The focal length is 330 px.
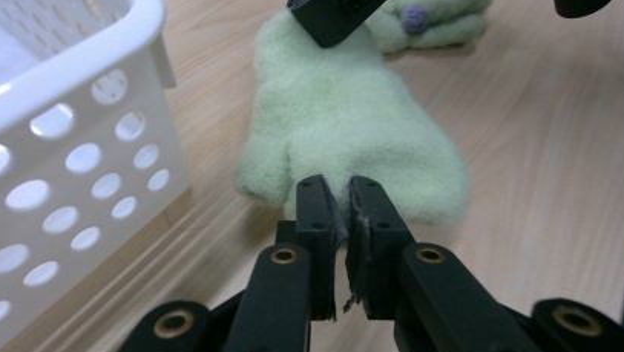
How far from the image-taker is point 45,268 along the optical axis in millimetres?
101

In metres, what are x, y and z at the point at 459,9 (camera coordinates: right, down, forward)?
(0.092, -0.104, 0.208)

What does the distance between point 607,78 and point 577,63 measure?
20mm

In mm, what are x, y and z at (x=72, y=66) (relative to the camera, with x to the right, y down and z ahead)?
(-48, -22, 66)

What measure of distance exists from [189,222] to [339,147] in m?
0.075

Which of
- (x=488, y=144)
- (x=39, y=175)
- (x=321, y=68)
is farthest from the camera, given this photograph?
(x=488, y=144)

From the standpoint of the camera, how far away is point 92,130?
85mm

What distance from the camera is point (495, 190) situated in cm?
16.0

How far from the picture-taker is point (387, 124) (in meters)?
0.118

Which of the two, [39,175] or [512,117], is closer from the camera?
[39,175]

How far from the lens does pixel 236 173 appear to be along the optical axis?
0.117m

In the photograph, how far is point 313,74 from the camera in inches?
5.11

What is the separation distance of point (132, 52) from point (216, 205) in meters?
0.082

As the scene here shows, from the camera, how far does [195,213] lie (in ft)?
0.460

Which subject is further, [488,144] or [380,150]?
[488,144]

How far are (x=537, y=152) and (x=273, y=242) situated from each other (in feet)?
0.479

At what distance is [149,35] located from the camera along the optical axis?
2.90 inches
